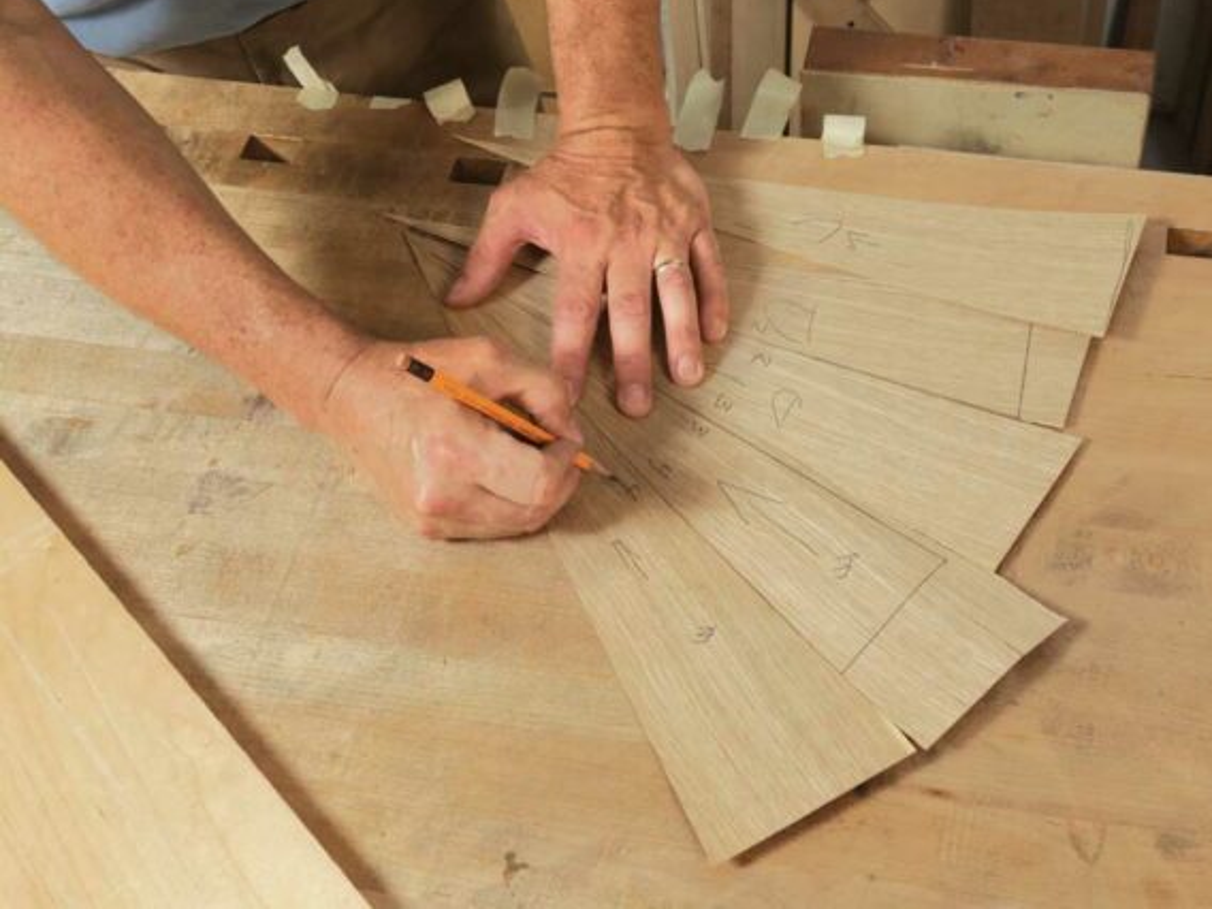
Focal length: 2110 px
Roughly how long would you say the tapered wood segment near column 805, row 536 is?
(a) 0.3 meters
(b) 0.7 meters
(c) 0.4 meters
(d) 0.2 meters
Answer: (c)
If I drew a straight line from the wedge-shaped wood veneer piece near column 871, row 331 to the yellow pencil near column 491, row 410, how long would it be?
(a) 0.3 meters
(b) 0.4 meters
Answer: (a)
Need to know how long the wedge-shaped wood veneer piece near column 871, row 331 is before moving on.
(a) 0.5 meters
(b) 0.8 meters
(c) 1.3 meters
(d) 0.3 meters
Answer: (a)
